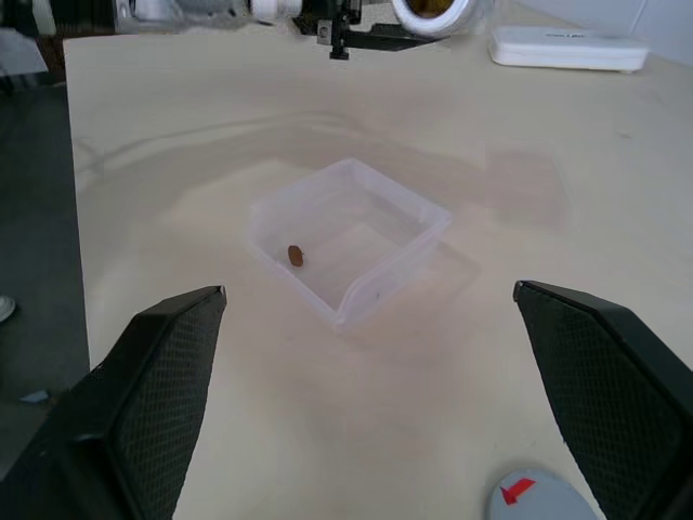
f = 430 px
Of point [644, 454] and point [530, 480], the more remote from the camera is point [530, 480].
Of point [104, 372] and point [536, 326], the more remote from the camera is point [536, 326].
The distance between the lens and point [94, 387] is six centimetres.
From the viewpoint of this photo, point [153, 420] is six centimetres away.
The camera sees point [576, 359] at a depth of eight centimetres.
